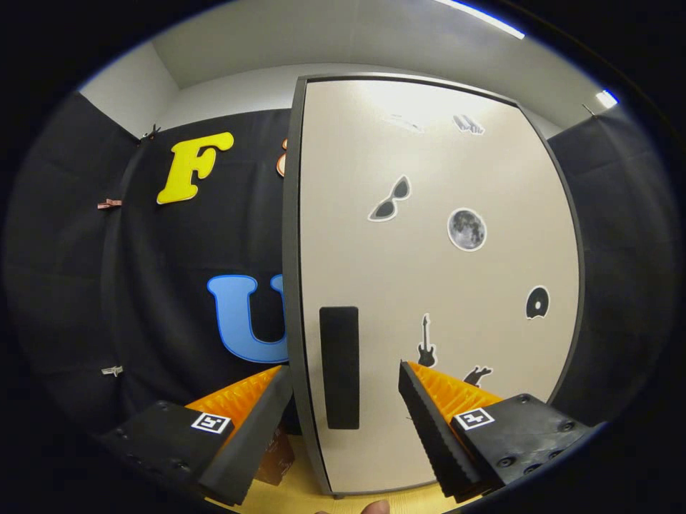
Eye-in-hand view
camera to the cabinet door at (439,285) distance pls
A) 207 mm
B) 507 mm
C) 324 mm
A) 207 mm
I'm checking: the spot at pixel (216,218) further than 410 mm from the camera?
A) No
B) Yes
B) Yes
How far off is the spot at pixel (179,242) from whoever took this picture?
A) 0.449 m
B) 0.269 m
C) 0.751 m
C) 0.751 m
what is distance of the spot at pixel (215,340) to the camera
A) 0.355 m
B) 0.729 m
B) 0.729 m
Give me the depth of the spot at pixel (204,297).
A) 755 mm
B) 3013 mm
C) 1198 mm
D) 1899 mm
A) 755 mm
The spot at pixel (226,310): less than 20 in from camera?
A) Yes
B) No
B) No
